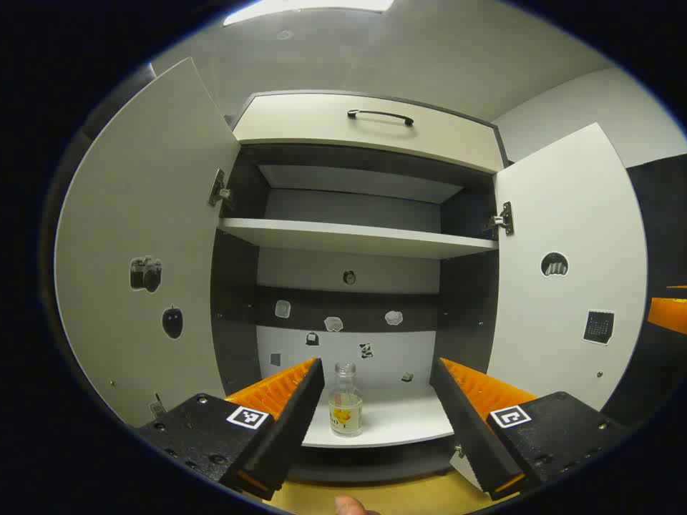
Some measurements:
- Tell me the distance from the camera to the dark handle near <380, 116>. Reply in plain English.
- Roughly 32.4 centimeters.
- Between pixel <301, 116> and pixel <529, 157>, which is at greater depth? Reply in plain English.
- Pixel <301, 116> is further.
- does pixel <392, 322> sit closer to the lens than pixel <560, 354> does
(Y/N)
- N
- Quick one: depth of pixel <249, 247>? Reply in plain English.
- About 48.6 centimeters.
